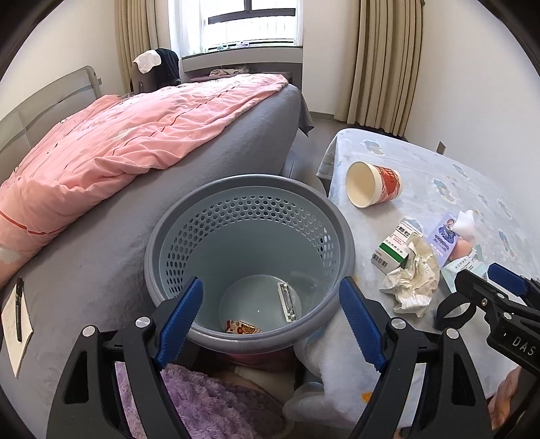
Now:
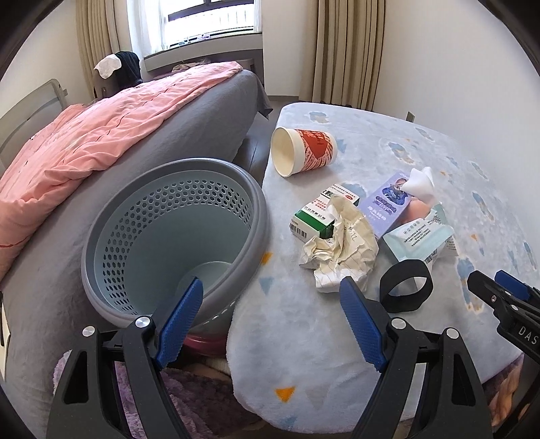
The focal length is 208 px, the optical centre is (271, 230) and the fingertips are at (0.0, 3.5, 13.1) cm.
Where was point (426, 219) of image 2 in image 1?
[470, 257]
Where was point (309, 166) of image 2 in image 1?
[381, 200]
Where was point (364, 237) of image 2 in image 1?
[433, 271]
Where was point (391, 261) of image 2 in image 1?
[443, 290]
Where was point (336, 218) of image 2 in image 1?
[415, 253]
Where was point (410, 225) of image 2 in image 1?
[460, 262]
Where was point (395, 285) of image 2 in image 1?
[449, 311]
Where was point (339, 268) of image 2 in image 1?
[415, 294]
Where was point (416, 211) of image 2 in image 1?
[462, 249]
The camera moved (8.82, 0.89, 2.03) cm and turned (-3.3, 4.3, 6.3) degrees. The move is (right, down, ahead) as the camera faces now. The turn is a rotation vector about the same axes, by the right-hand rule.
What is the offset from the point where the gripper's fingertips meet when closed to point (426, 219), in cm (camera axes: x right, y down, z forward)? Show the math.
Match in image 1: (470, 257)
Lens distortion: too large to triangulate
Depth: about 19.1 cm
Right of the camera: about 18.0 cm
Down from the camera: about -1.3 cm
From the fingertips = (right, down, depth) - fingertips = (18.0, -1.3, 19.1) - (0.0, 3.5, 13.1) = (18.0, -4.8, 6.0) cm
Between the fingers? no
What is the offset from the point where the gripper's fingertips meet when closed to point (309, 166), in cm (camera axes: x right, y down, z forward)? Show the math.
Match in image 1: (381, 200)
Lens distortion: too large to triangulate
Depth: about 27.5 cm
Right of the camera: about 5.3 cm
Down from the camera: about -8.9 cm
From the fingertips = (right, down, depth) - fingertips = (5.3, -8.9, 27.5) - (0.0, 3.5, 13.1) = (5.3, -12.4, 14.4) cm
Between the fingers? no
